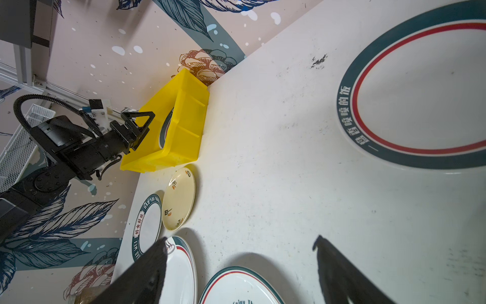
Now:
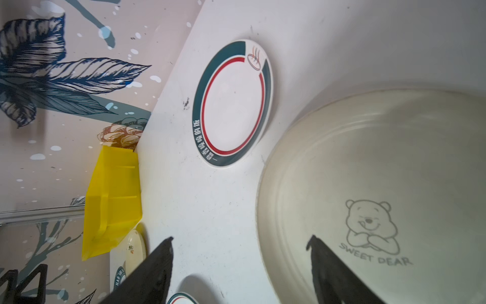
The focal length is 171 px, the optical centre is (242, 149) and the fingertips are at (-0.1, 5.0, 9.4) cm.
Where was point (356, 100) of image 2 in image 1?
out of view
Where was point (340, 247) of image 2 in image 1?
out of view
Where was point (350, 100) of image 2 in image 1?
out of view
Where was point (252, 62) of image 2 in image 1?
out of view
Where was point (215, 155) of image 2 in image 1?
[372, 143]
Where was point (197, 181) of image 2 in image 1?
[310, 159]
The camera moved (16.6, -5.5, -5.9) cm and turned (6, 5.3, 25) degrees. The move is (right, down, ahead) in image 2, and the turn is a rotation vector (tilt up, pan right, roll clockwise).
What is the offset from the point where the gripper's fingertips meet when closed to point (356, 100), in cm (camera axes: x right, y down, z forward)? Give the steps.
Same point in image 1: out of view, so can't triangulate
Depth by eye ≈ 13.5 cm
Right of the camera ≈ 9.1 cm
Down from the camera ≈ -3.7 cm
Offset = (right, down, depth) − fingertips = (9.1, -3.7, 13.5) − (-0.1, 5.0, 9.4) = (9.2, -8.7, 4.1) cm
If I closed now, would that point be between the fingertips? no
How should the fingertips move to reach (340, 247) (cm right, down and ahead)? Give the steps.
Same point in image 1: out of view, so can't triangulate
Depth by eye ≈ 15.3 cm
Right of the camera ≈ 8.8 cm
Down from the camera ≈ 8.2 cm
Offset = (right, down, depth) − fingertips = (8.8, 8.2, 15.3) − (-0.1, 5.0, 9.4) = (8.9, 3.2, 5.9) cm
If I closed now, would that point be between the fingertips? no
